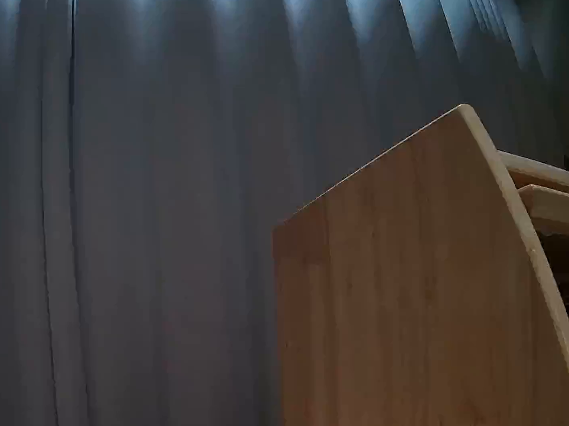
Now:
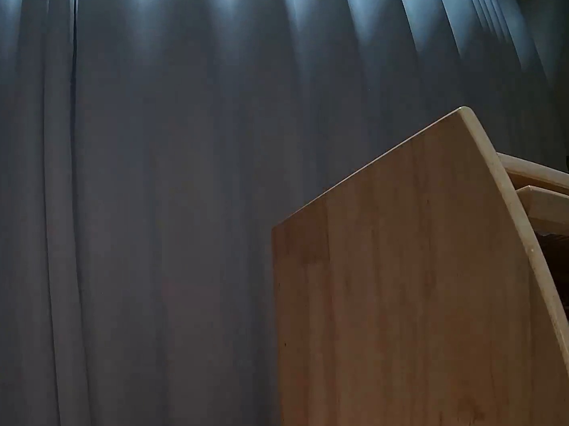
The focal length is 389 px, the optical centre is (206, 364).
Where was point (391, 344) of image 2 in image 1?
[390, 344]
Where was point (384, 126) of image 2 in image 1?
[383, 126]
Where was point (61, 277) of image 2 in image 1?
[59, 277]
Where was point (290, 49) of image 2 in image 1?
[289, 49]
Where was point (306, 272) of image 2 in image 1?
[306, 272]
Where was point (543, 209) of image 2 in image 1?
[546, 208]
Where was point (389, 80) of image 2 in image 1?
[388, 80]
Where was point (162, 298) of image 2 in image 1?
[161, 298]
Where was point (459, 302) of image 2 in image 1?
[459, 303]
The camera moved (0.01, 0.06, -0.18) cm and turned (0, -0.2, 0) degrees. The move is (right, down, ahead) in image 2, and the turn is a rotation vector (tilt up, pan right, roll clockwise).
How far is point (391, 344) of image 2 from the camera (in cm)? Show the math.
Same point in image 1: (390, 344)
Lens distortion: small
With the camera's turn undone = (390, 344) rotated by (0, 0.2, 0) degrees = (392, 344)
Parallax in x = 392 - 391 = 1 px, too small to triangulate
Depth: about 28.6 cm
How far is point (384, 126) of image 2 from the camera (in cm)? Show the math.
Same point in image 1: (383, 126)
Lens distortion: too large to triangulate
Depth: about 108.3 cm
